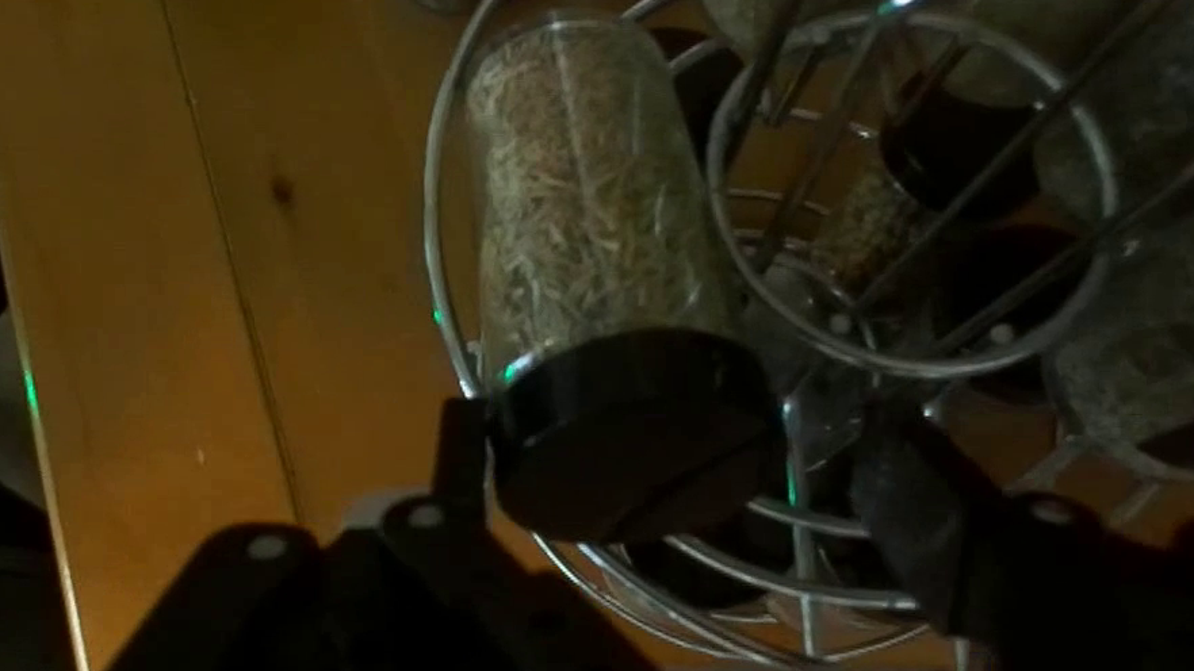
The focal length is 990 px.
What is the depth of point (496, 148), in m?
0.173
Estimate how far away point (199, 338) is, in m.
0.363
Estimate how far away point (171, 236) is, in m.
0.375
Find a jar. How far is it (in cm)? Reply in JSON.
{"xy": [622, 375], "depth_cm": 13.8}
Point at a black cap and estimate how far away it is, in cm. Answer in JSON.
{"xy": [634, 429], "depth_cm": 13.8}
